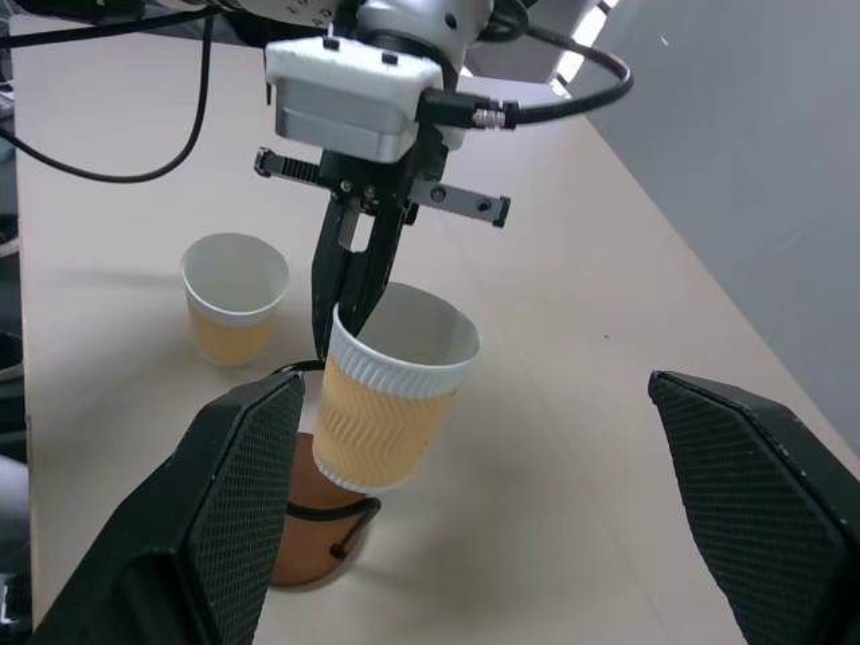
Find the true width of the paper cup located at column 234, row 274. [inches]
2.5 inches.
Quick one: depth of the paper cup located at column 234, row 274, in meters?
0.394 meters.
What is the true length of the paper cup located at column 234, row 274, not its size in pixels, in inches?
3.8 inches.
